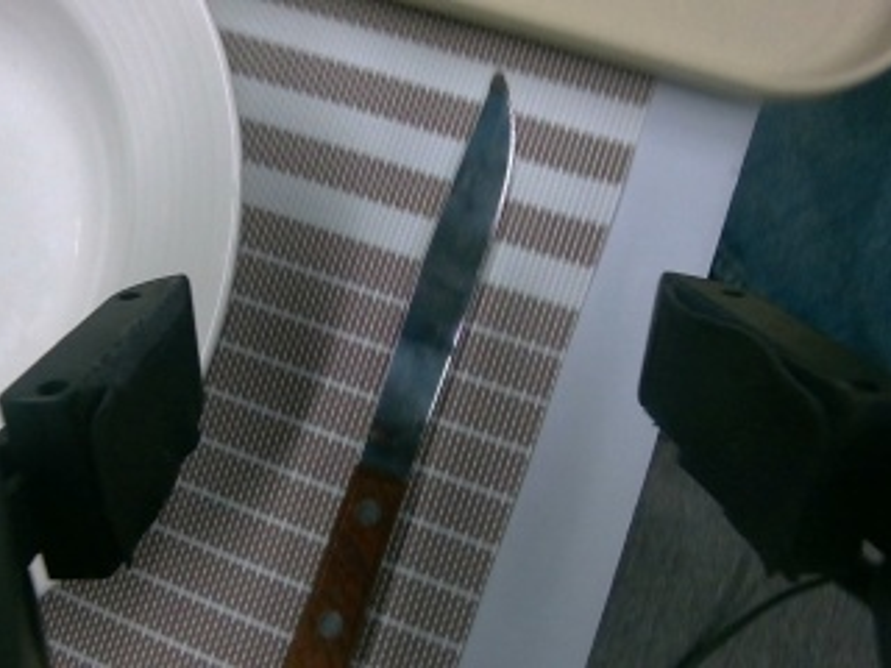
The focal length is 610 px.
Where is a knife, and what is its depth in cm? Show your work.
Pixel: (430, 321)
Edges: (388, 368), (441, 387)
Span in pixels = sqrt((441 - 388)^2 + (387 - 368)^2) = 56 px
Real span: about 1.4 cm
Distance from the camera = focal length * real span / span in pixels = 610 * 1.4 / 56 = 15.2 cm
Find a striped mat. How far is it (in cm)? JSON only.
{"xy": [566, 179], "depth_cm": 15.8}
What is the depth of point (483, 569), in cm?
15.0
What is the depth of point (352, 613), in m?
0.150
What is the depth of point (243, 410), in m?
0.158
